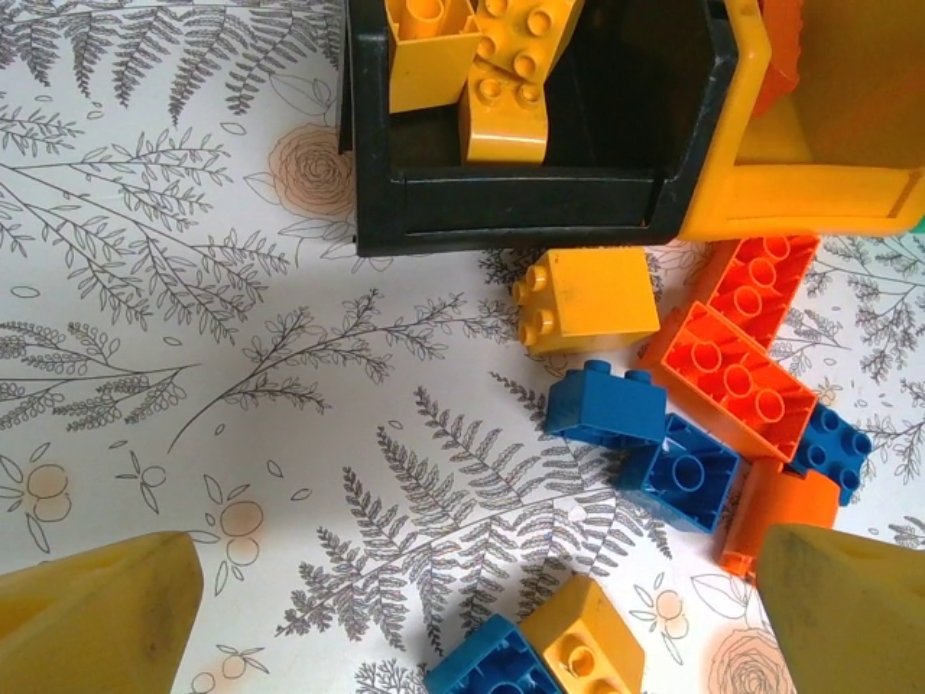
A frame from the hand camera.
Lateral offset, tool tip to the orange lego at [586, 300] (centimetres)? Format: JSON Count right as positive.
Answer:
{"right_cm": 3.9}
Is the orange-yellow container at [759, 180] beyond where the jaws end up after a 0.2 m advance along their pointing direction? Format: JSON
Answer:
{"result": false}
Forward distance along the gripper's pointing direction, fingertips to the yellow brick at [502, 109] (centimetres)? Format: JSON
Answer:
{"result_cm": 16.3}
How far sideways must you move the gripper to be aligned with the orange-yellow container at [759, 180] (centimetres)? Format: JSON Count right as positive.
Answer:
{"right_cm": 10.6}
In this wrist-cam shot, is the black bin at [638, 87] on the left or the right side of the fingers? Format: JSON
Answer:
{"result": "right"}
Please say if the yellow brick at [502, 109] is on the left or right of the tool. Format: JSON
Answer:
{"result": "right"}
